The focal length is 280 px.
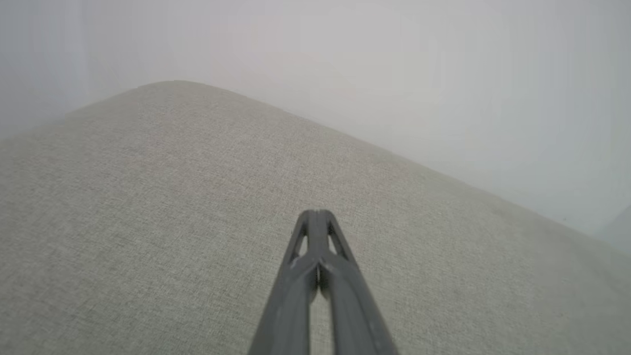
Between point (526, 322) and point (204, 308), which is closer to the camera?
point (204, 308)

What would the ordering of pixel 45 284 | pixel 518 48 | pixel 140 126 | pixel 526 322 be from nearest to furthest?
1. pixel 45 284
2. pixel 526 322
3. pixel 140 126
4. pixel 518 48

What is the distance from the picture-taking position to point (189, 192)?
244 millimetres

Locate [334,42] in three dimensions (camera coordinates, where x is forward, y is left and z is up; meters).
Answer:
(0.545, -0.037, 0.264)

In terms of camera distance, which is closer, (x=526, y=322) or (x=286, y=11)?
(x=526, y=322)

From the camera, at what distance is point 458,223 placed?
0.32 metres

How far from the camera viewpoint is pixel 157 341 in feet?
0.51

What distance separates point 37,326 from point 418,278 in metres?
0.26

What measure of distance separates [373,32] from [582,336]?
1.715ft

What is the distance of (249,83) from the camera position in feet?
2.02

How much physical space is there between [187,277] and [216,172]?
11.4cm

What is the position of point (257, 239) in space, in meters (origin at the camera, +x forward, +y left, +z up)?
(0.224, 0.046, -0.049)

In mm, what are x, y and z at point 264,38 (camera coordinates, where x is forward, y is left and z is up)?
(564, 103, 282)

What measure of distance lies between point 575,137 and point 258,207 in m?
0.68

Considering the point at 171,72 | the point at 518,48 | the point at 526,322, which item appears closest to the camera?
the point at 526,322

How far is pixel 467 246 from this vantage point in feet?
0.96

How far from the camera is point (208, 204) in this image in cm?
23.8

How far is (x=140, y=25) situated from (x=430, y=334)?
76.3 centimetres

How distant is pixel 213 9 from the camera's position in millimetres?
554

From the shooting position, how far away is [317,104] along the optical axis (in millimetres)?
614

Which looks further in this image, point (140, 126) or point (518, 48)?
point (518, 48)

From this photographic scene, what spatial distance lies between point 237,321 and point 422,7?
553 mm

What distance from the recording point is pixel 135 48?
2.074 ft
